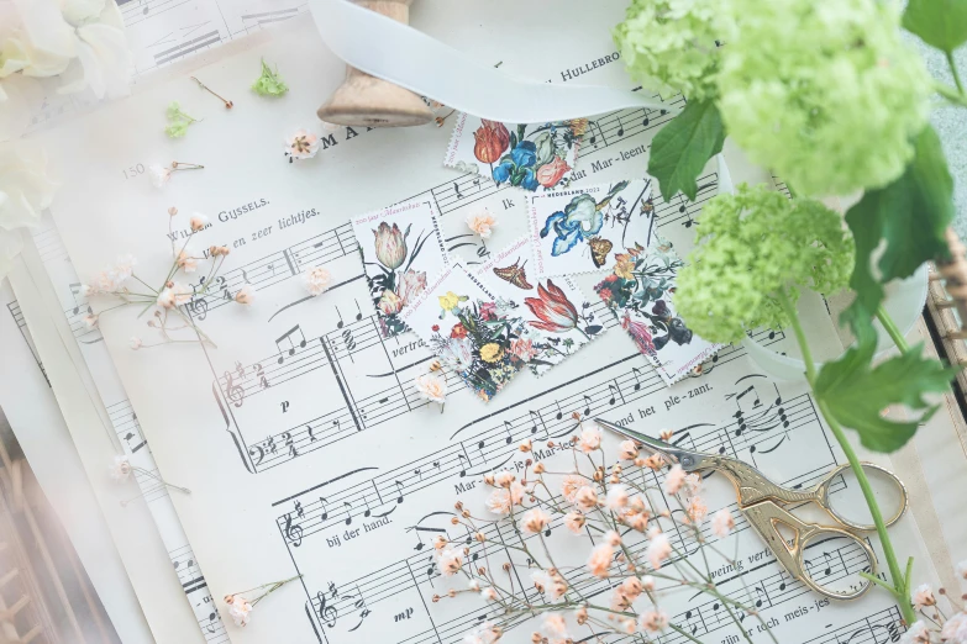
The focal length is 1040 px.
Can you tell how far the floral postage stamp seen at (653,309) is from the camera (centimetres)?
Around 30.3 centimetres.
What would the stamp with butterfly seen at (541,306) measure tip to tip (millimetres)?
Around 37 millimetres, longest side.
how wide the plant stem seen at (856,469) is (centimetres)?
Close to 0.3 centimetres.
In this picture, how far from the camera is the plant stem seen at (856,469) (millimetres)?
Depth: 276 millimetres.
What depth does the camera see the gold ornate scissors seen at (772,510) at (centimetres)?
Close to 29.6 centimetres.
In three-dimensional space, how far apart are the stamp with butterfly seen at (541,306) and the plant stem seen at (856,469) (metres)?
0.097 metres or so.
